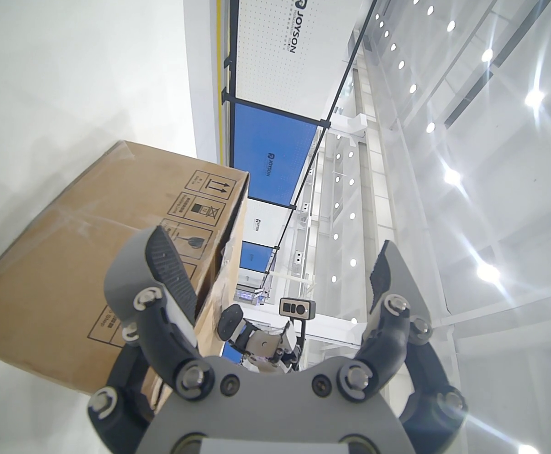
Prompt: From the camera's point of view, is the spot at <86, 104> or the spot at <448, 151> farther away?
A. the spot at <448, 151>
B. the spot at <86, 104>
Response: A

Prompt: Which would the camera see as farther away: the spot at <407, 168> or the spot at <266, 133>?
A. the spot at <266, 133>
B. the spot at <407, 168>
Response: B

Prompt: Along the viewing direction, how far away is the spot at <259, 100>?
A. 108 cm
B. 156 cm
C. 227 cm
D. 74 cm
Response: C

